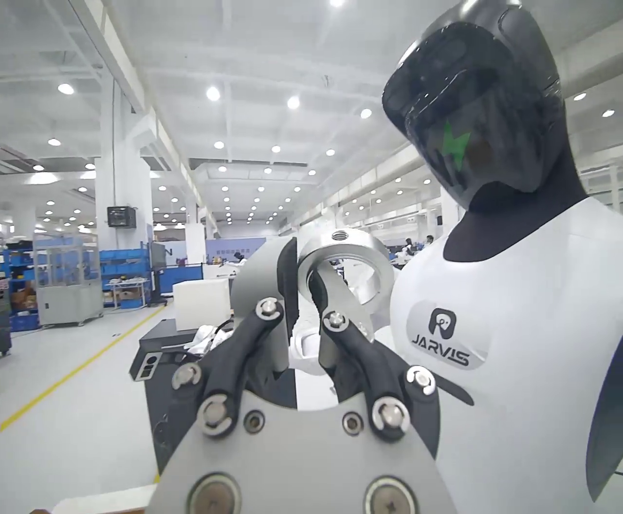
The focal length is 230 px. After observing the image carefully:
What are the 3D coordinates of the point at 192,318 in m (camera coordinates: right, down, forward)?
(-0.588, 0.308, 1.215)

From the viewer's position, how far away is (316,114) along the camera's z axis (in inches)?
210.84

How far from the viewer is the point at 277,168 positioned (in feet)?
25.001

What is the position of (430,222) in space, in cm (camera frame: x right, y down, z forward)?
(379.9, -111.6, 684.0)

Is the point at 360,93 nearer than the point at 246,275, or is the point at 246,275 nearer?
the point at 246,275

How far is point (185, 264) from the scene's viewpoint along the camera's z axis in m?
6.970

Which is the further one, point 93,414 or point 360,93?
point 360,93

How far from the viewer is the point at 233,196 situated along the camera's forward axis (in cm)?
776.6

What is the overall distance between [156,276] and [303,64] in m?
6.054

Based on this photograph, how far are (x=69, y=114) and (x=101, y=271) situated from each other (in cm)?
352.9

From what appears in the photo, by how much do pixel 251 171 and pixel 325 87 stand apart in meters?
3.753

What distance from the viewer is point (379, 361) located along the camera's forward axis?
74 mm

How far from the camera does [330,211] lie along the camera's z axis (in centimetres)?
812.3

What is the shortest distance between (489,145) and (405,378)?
0.294 m

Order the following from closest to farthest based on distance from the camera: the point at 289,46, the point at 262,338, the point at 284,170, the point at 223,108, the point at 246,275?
the point at 262,338
the point at 246,275
the point at 289,46
the point at 223,108
the point at 284,170

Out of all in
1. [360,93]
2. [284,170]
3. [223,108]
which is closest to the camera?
[360,93]

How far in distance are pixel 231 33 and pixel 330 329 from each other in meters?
5.126

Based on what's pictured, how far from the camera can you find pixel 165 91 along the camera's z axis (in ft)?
15.033

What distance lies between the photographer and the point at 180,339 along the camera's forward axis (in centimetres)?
112.5

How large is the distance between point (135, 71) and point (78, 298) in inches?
183.90

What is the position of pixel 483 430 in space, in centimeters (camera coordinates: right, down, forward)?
(17.5, 16.5, 21.0)

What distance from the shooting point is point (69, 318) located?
14.925ft
